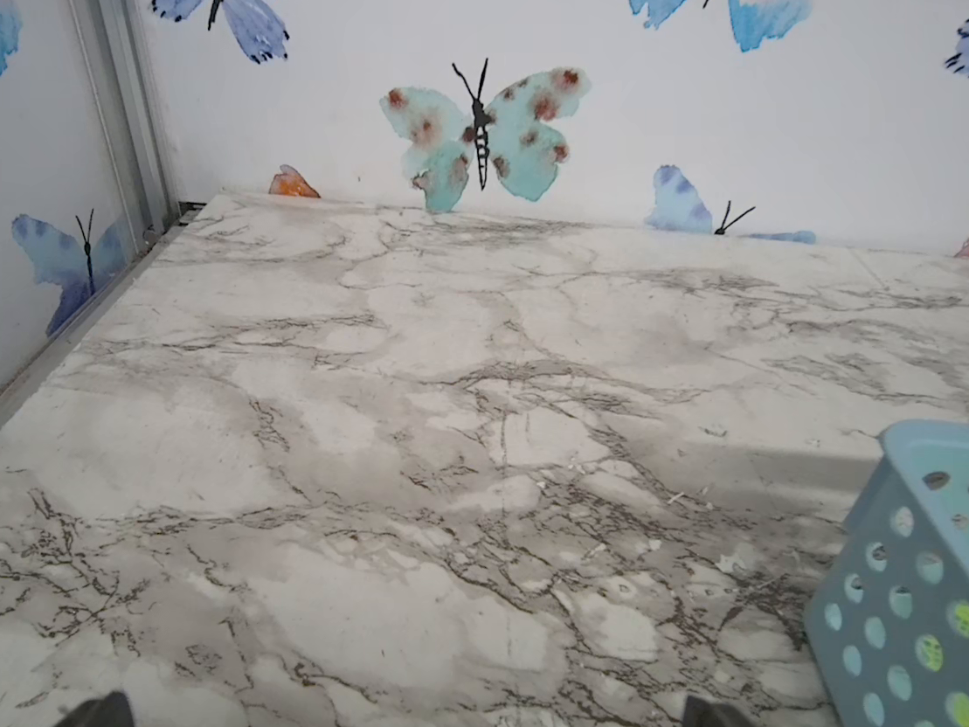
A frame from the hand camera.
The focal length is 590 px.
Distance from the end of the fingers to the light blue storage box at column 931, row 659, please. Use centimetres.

16.4

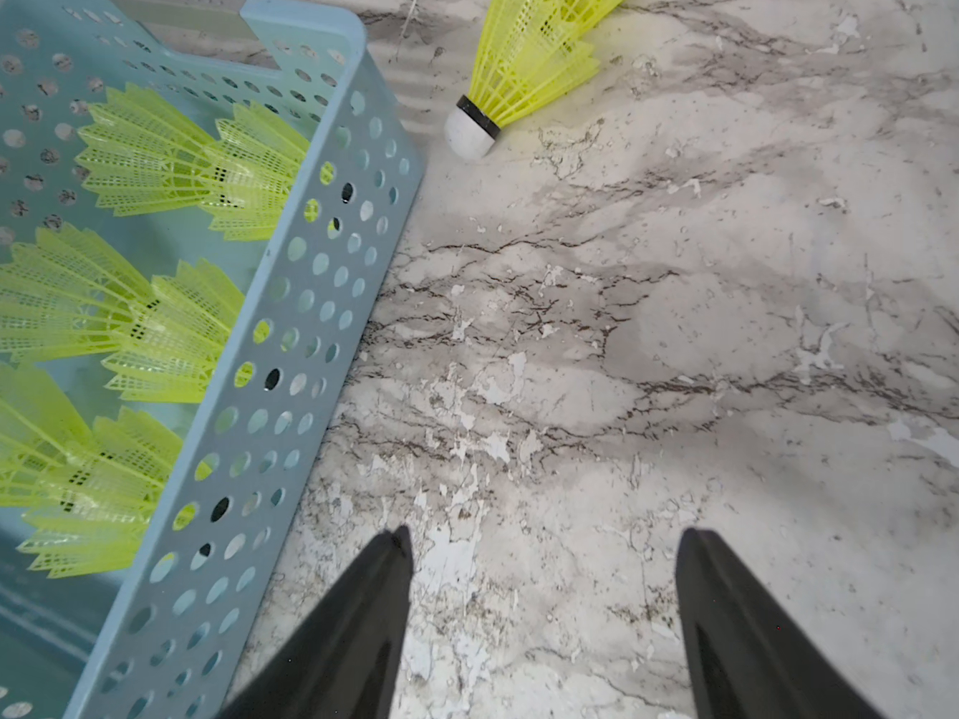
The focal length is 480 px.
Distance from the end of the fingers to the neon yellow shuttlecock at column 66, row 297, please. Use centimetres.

25.1

